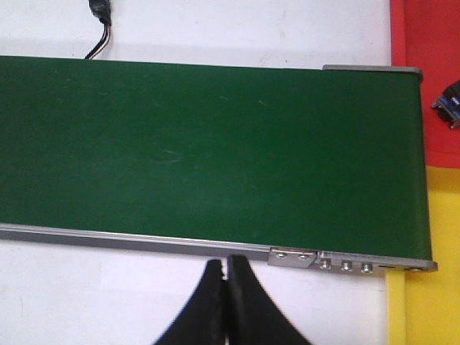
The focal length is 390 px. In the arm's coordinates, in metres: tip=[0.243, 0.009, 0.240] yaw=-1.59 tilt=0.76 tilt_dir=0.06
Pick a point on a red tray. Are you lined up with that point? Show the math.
Red tray: pixel (436, 35)
Where the gripper would land if lowered straight down: (252, 321)
Gap right in the picture ≈ 0.202 m
Gap up in the picture ≈ 0.282 m
Picture right, in the arm's axes = (cos(yaw), sin(yaw)) = (cos(-1.59), sin(-1.59)) = (-0.019, -1.000)
Picture up, in the arm's axes = (-sin(yaw), cos(yaw)) = (1.000, -0.019)
Move = gap right × picture right + gap up × picture up = 0.202 × (-0.019, -1.000) + 0.282 × (1.000, -0.019) = (0.278, -0.207) m
Target = tip + move = (0.243, 0.009) + (0.278, -0.207) = (0.521, -0.198) m
Length of the move = √(0.278² + (-0.207)²) = 0.347 m
Lined up (within 0.02 m)? 0.347 ≥ 0.02, so no
